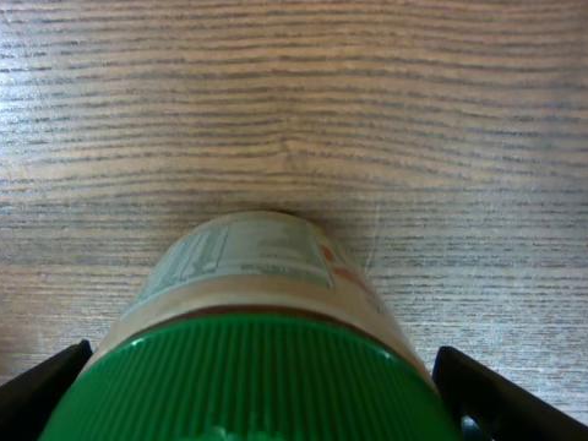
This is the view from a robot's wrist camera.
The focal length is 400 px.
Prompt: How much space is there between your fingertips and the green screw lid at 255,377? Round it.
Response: about 4 cm

